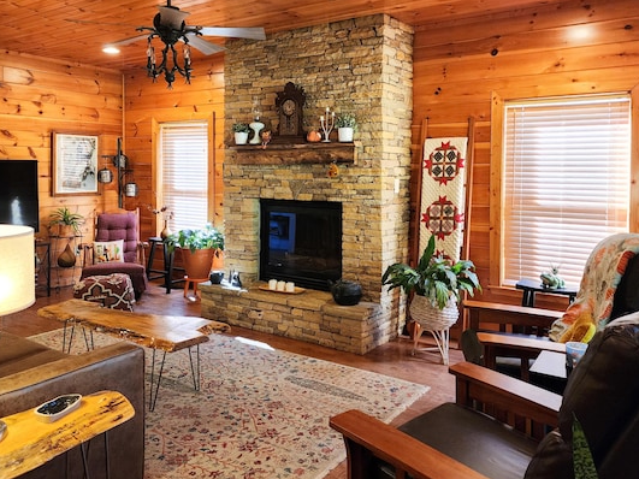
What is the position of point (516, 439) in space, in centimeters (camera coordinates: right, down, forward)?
(71, 72, 202)

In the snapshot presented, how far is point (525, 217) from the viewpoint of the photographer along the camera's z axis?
470 centimetres

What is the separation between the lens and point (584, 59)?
169 inches

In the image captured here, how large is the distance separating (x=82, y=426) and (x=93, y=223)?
617cm

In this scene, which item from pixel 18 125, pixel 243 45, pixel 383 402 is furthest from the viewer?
pixel 18 125

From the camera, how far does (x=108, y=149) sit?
745 cm

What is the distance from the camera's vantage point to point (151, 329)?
3.46 m

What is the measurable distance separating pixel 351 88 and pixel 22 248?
365 centimetres

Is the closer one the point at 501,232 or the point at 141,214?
the point at 501,232

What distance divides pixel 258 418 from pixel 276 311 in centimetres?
185

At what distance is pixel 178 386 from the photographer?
12.2 feet

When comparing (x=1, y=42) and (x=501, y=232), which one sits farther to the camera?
(x=1, y=42)

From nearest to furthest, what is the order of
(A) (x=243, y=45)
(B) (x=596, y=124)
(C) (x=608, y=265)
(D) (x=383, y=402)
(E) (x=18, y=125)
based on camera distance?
(C) (x=608, y=265) → (D) (x=383, y=402) → (B) (x=596, y=124) → (A) (x=243, y=45) → (E) (x=18, y=125)

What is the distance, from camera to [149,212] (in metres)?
7.38

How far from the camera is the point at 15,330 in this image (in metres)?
4.99

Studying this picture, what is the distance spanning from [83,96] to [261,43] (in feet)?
10.1

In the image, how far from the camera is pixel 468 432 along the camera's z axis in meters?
2.03

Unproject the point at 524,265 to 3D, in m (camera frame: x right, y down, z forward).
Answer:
(1.72, 0.22, 4.72)

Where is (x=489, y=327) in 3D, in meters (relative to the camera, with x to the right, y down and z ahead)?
(1.46, 0.77, 4.83)

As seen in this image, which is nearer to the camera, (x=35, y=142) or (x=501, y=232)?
(x=501, y=232)

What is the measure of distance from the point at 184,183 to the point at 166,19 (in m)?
3.77

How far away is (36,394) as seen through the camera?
196 centimetres

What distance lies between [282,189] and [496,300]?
7.19ft
